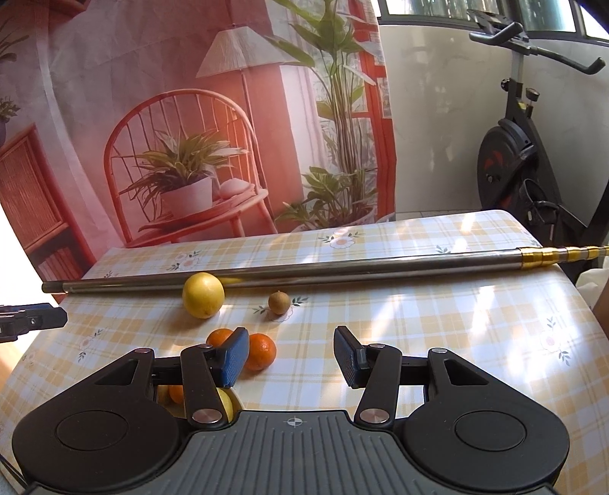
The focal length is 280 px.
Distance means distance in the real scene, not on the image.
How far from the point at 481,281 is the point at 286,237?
32.4cm

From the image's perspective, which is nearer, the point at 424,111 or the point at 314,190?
the point at 314,190

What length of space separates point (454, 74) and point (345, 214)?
92.1 centimetres

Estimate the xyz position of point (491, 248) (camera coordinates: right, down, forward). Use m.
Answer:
(0.302, -0.027, 0.353)

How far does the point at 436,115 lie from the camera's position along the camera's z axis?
1081 mm

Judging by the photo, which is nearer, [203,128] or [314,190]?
[203,128]

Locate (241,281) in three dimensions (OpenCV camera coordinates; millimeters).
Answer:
(-68, 21, 382)

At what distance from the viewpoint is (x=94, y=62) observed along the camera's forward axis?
0.416 m

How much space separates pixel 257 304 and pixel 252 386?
0.403 feet

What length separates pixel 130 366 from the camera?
0.075m

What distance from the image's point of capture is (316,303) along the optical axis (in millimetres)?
346

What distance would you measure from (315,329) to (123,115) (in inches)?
25.36

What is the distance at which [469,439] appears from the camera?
0.044 m

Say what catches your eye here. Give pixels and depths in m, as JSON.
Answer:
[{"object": "printed cloth backdrop", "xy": [171, 114], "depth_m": 0.578}, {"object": "small brown nut-like fruit", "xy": [279, 302], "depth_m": 0.331}]

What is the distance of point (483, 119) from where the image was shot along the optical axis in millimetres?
1017

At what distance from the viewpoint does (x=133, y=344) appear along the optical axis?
34.5 cm

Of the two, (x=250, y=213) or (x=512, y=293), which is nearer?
(x=512, y=293)

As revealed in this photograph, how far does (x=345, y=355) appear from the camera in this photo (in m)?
0.106
